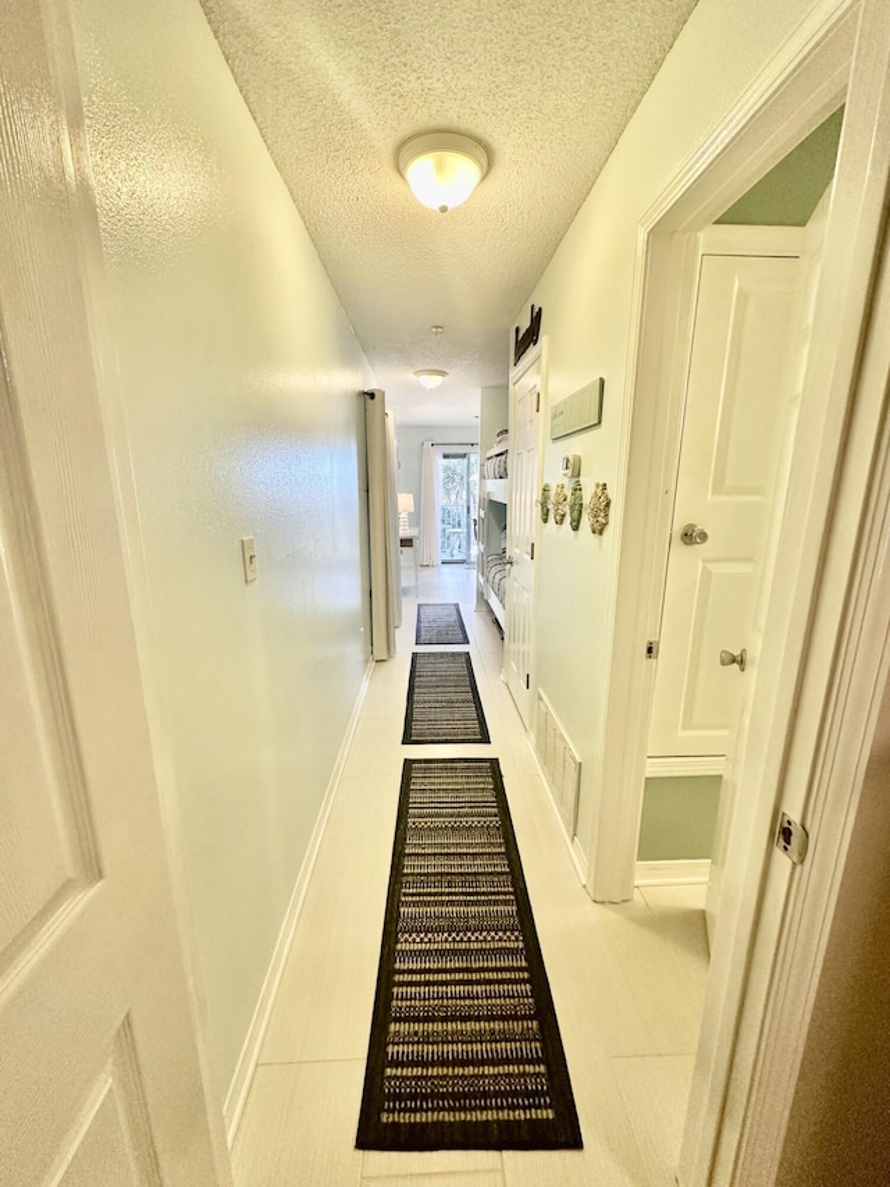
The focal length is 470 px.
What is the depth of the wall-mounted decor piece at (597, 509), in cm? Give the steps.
Endpoints: (601, 482), (596, 536)
Actual span ~ 17.8 cm
Span in pixels = sqrt((601 - 596)**2 + (536 - 482)**2) = 54 px
Distance from the camera = focal length * actual span / span in pixels = 470 * 17.8 / 54 = 154.9 cm
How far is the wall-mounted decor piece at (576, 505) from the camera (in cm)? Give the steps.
Endpoints: (576, 480), (575, 531)
Actual span ~ 19.9 cm
Span in pixels = sqrt((576 - 575)**2 + (531 - 480)**2) = 51 px
Distance from the camera = focal length * actual span / span in pixels = 470 * 19.9 / 51 = 183.4 cm
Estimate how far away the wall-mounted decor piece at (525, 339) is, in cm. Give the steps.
Endpoints: (540, 307), (514, 365)
Actual span ~ 34.2 cm
Span in pixels = sqrt((540 - 514)**2 + (365 - 307)**2) = 64 px
Distance from the camera = focal length * actual span / span in pixels = 470 * 34.2 / 64 = 251.2 cm
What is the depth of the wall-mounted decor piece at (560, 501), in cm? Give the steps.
Endpoints: (560, 483), (559, 526)
Actual span ~ 18.5 cm
Span in pixels = sqrt((560 - 559)**2 + (526 - 483)**2) = 43 px
Distance from the camera = focal length * actual span / span in pixels = 470 * 18.5 / 43 = 202.2 cm
